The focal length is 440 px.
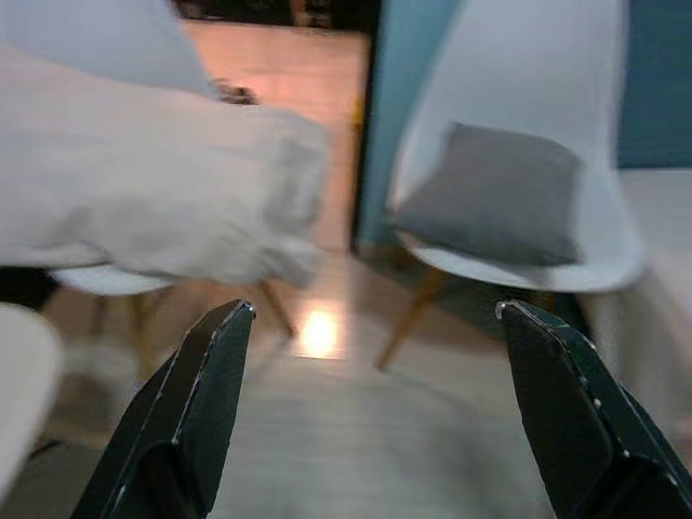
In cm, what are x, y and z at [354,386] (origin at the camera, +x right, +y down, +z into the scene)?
(1.9, 28.9, 100.2)

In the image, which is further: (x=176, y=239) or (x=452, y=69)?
(x=452, y=69)

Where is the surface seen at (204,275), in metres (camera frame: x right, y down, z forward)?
(-0.210, 0.026, 0.666)

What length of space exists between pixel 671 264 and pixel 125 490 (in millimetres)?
945

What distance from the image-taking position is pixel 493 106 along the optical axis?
91.4 centimetres

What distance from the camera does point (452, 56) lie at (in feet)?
2.897

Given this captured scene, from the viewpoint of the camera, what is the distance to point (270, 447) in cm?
89.1

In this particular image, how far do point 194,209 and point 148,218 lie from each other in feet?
0.210

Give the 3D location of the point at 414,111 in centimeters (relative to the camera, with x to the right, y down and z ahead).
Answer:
(14.8, -31.4, 96.0)

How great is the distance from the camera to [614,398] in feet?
0.244

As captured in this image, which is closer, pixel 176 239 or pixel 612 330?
pixel 176 239

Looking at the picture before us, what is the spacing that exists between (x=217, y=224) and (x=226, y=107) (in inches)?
8.62

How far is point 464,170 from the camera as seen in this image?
30.76 inches

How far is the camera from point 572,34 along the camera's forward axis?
84.8cm

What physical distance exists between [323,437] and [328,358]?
193 millimetres

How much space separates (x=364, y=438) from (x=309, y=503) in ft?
0.536

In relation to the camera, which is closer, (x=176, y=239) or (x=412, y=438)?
(x=176, y=239)

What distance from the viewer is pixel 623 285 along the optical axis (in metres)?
0.843

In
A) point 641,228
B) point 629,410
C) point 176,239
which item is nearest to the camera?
point 629,410

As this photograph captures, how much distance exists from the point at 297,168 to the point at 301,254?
5.80 inches

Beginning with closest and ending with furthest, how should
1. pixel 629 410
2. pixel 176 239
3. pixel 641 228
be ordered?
pixel 629 410, pixel 176 239, pixel 641 228

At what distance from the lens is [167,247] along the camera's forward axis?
2.103 feet

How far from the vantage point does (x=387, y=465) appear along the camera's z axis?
2.870 feet
